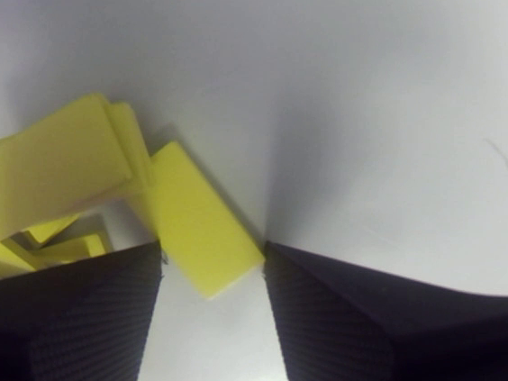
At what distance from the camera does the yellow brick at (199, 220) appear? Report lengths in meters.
From where the picture was taken, the yellow brick at (199, 220) is about 0.111 meters away.
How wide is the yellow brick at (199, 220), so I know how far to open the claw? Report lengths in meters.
The true width of the yellow brick at (199, 220) is 0.022 meters.
